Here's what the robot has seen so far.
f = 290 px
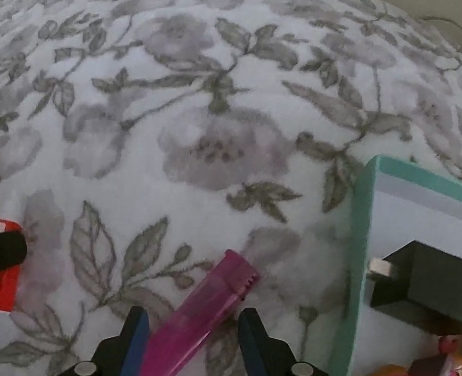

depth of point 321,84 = 19.1 cm
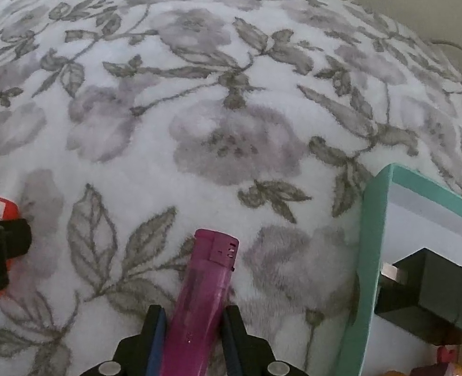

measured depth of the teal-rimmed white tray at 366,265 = 12.0 cm
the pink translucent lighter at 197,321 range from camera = 10.5 cm
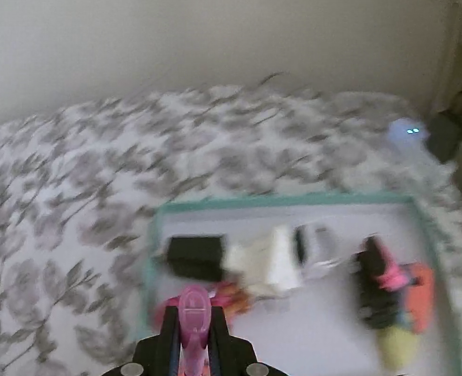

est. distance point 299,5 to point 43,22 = 47.0 cm
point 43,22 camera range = 41.6 cm
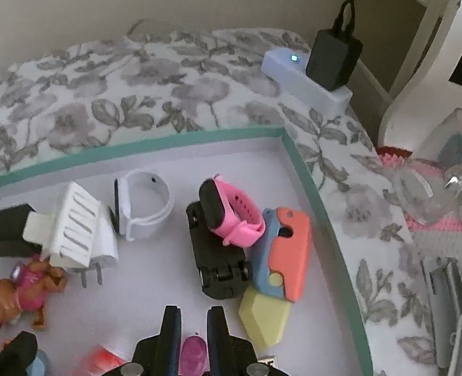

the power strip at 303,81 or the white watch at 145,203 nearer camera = the white watch
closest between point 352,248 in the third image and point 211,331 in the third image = point 211,331 in the third image
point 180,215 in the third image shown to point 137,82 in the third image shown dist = 35.0 cm
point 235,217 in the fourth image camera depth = 18.2 cm
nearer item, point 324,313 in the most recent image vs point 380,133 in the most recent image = point 324,313 in the most recent image
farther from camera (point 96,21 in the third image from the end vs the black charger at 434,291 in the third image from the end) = point 96,21 in the third image from the end
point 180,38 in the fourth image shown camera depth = 40.4 cm
